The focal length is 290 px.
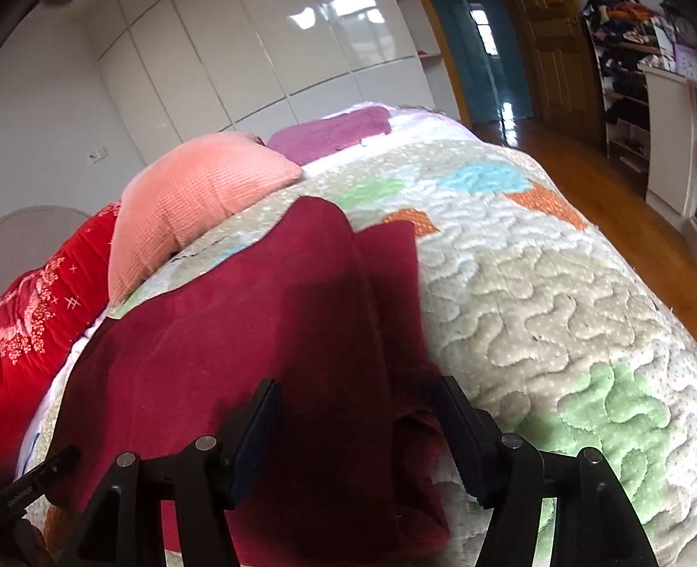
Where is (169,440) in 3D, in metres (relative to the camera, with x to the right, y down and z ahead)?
(-0.106, 0.089, 0.131)

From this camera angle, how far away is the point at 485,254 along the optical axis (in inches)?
7.02

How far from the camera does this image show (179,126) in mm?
1691

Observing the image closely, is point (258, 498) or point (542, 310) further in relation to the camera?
point (542, 310)

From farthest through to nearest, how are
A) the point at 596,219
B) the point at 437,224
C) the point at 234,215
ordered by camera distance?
1. the point at 596,219
2. the point at 234,215
3. the point at 437,224

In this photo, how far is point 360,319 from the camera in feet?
0.463

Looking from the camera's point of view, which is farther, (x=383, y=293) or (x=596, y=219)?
(x=596, y=219)

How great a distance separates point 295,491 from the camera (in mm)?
89

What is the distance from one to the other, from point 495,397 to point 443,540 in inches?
2.52

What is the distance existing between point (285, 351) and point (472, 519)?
0.115 meters

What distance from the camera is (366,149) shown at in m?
0.516

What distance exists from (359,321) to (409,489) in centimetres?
8.0

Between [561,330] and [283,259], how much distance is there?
0.606ft

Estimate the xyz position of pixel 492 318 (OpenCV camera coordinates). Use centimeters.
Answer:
(7.6, 1.7, 14.0)

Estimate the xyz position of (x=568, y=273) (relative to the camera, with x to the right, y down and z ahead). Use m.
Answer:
(0.131, -0.009, 0.140)

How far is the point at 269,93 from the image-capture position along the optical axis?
5.143 feet

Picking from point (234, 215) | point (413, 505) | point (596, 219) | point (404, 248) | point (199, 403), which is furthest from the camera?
point (596, 219)

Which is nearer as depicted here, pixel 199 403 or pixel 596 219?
pixel 199 403

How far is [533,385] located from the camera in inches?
4.08

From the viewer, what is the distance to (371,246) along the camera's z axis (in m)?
0.198

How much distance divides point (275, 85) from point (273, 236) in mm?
1831

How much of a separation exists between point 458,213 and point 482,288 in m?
0.094

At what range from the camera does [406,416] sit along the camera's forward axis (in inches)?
4.32
